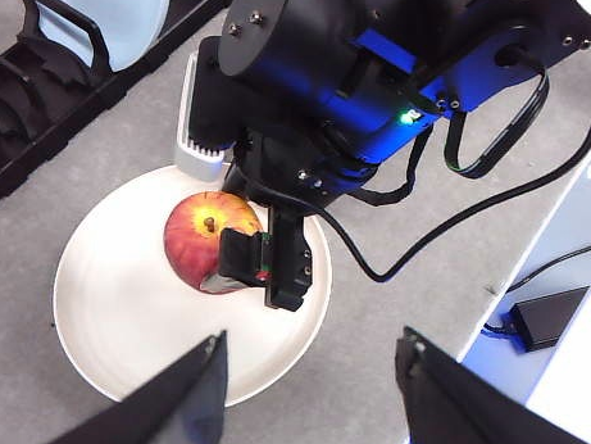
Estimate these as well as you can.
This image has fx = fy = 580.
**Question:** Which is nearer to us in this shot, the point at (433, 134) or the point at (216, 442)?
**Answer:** point at (216, 442)

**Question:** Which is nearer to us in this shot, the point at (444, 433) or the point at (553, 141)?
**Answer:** point at (444, 433)

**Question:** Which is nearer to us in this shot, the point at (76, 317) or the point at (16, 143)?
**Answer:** point at (76, 317)

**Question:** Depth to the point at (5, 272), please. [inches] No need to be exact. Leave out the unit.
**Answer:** 18

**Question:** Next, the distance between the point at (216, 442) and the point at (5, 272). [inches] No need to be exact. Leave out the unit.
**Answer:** 16

